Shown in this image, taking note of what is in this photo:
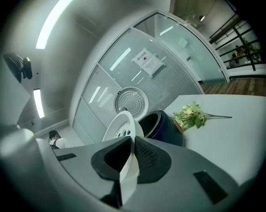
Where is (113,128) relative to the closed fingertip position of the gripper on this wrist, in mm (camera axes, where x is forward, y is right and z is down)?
(107, -61, 30)

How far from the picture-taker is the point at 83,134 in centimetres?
209.5

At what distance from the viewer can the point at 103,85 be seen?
130.3 cm

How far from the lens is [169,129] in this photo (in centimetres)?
20.1

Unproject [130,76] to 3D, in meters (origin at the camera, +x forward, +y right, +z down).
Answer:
(1.099, -0.029, -0.539)

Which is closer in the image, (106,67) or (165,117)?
(165,117)

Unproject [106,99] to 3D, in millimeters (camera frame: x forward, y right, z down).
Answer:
(1365, -584, -132)

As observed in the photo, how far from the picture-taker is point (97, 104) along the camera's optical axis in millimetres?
1488

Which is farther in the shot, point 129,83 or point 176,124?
point 129,83

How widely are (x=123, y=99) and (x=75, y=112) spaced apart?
257.7 cm

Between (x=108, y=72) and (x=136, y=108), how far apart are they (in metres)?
1.18

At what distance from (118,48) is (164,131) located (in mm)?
1578

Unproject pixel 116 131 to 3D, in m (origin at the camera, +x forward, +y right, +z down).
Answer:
(0.208, -0.055, 0.094)

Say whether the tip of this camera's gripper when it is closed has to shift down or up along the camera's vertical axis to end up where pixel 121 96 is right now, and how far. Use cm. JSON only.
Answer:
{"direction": "up", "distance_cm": 11.7}

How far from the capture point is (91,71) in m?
1.30

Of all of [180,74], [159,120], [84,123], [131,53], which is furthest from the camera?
[84,123]

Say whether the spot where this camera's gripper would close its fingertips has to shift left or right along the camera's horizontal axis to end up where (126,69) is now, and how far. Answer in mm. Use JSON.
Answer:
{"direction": "left", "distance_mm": 93}

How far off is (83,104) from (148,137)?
2177 millimetres

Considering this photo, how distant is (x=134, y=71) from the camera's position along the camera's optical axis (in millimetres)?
1059

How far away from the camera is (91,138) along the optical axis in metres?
1.98

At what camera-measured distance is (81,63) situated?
4.412 ft

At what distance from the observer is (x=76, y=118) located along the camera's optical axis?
201.7 centimetres

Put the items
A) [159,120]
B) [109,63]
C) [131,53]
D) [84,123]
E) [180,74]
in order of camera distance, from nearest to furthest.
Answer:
[159,120] → [180,74] → [131,53] → [109,63] → [84,123]

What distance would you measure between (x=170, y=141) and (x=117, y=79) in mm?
1274

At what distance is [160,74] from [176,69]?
0.32 metres

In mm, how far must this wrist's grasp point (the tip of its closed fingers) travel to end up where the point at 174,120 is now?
244

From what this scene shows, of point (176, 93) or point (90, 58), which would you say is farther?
point (90, 58)
